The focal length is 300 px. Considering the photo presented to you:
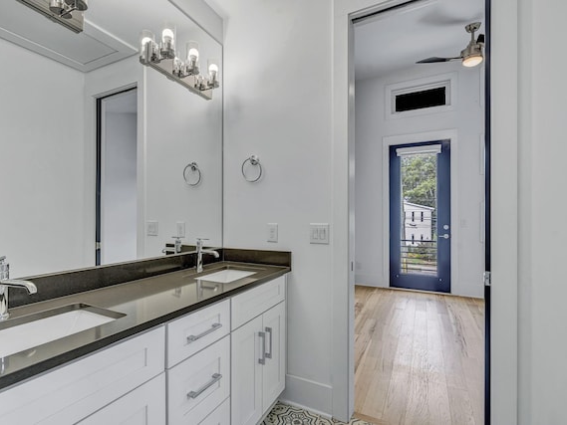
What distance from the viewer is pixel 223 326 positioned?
134cm

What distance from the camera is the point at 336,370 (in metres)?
1.80

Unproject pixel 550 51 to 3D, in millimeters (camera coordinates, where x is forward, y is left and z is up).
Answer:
(1254, -1053, 638)

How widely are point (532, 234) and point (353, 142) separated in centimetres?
98

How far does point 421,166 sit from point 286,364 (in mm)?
3687

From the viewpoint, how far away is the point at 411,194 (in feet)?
15.2

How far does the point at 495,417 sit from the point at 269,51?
7.73 feet

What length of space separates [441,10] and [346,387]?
353 cm

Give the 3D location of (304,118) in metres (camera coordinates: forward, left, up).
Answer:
(1.92, -0.13, 0.59)

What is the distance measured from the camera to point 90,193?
143cm

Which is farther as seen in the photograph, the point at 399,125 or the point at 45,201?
the point at 399,125

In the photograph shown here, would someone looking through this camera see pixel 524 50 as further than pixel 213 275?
No

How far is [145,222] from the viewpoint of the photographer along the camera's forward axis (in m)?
1.77

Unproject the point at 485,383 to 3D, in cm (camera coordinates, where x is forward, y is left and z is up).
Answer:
(151, -97, -82)

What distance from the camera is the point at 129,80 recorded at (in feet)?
5.27

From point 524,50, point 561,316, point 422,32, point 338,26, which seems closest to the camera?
point 561,316

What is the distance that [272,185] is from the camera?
6.63ft

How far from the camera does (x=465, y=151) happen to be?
169 inches

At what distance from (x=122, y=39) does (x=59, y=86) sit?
18.0 inches

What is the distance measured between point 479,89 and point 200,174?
3995 mm

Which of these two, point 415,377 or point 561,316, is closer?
point 561,316

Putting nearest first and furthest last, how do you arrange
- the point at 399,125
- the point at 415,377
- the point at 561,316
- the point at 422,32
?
the point at 561,316 → the point at 415,377 → the point at 422,32 → the point at 399,125

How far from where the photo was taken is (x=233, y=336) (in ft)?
4.61
